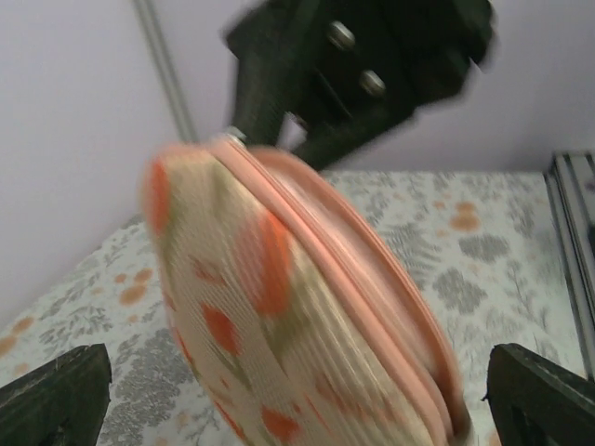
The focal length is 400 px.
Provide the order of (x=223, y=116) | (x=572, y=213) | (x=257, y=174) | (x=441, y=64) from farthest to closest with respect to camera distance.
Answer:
(x=223, y=116) > (x=572, y=213) > (x=441, y=64) > (x=257, y=174)

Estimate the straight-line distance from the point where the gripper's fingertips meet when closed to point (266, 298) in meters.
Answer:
0.02

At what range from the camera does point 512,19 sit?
586 mm

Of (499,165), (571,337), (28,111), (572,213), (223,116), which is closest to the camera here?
(571,337)

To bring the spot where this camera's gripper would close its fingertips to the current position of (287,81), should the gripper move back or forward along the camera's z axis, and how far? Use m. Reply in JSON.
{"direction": "forward", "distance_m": 0.035}

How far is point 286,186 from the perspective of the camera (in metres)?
0.11

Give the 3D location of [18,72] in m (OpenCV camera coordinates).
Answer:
(-0.405, -0.217, 0.568)

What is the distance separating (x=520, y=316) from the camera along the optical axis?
0.43 metres

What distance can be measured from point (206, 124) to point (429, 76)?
2.617 feet

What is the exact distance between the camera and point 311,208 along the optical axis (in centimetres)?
10.5

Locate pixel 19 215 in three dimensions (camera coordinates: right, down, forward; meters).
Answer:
(-0.412, -0.012, 0.585)

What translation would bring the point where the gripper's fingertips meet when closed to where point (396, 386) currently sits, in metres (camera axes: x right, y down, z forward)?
(0.022, 0.003, -0.004)

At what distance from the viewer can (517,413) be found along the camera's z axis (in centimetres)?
8.3

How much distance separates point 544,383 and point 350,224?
53 mm

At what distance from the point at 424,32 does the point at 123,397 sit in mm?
452

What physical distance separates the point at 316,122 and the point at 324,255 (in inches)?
3.38

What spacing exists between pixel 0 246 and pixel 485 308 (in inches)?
25.36

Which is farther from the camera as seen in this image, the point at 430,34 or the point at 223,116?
the point at 223,116

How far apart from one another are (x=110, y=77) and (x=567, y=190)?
77.7cm

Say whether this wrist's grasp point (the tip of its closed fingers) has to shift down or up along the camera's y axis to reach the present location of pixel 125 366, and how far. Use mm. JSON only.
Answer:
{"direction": "down", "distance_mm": 134}

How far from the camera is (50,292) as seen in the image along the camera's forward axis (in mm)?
616

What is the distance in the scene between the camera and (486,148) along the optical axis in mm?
705

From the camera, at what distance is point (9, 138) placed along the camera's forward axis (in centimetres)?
56.3

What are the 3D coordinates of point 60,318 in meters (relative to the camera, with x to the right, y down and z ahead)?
(-0.334, 0.135, 0.558)

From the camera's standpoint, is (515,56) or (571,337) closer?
(571,337)

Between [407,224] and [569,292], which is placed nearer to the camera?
[569,292]

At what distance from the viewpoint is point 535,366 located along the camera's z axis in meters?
0.08
